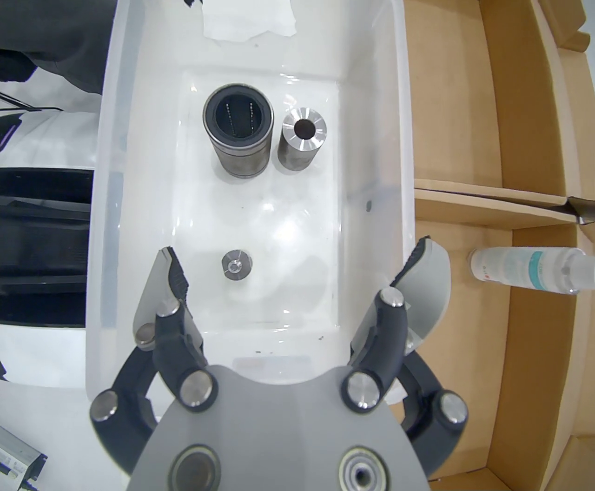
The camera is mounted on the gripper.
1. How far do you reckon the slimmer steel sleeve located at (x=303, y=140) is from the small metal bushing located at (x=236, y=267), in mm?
116 millimetres
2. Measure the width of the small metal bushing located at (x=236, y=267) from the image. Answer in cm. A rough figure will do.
2 centimetres
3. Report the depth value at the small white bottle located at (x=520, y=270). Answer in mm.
190 millimetres
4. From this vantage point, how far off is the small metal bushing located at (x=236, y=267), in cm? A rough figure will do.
17 centimetres
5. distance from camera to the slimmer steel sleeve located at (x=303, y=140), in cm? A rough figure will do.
18 centimetres
